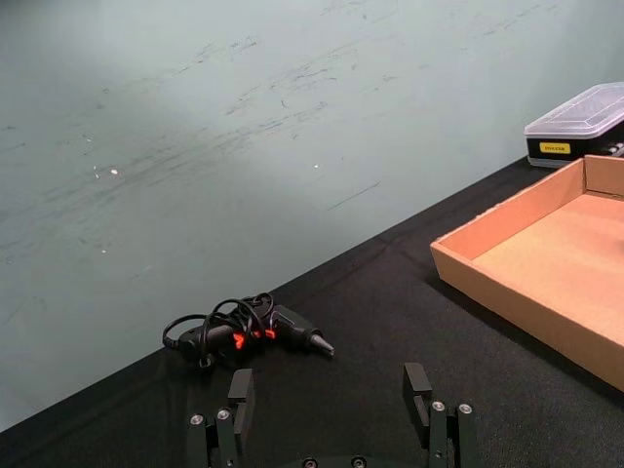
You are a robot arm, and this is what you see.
Operator: So how far away from us is the surface at (32,373) in this picture?
Robot: It's about 0.677 meters away.
Operator: So how far away from us is the surface at (563,101) in this picture?
Robot: It's about 0.855 meters away.
Operator: So how far away from us is the surface at (155,402) in this picture?
Robot: It's about 0.357 meters away.
